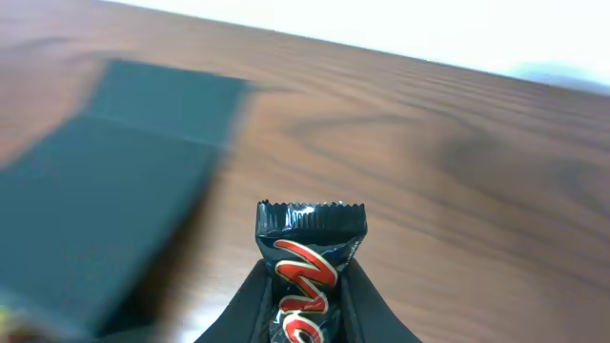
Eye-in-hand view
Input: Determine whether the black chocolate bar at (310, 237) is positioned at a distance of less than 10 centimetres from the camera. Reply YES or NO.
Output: YES
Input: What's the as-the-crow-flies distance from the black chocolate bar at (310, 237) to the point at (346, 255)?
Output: about 1 centimetre
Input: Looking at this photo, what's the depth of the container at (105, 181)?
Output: about 28 centimetres
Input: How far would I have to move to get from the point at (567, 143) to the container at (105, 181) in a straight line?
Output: about 40 centimetres
